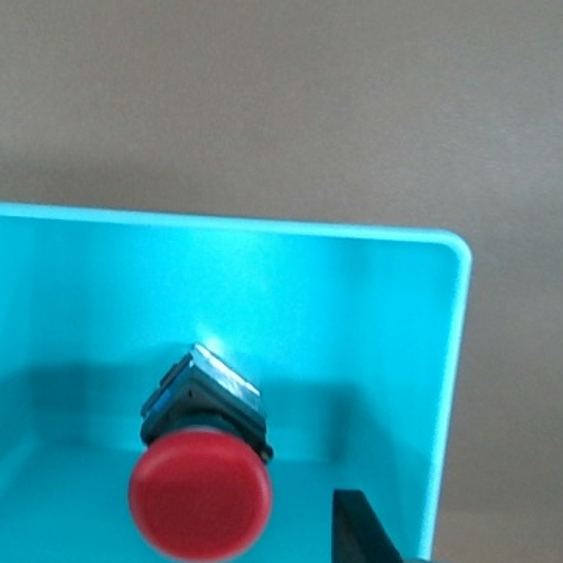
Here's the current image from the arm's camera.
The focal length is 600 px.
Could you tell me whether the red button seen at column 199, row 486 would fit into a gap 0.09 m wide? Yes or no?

Yes

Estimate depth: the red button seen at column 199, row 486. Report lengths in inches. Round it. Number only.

6

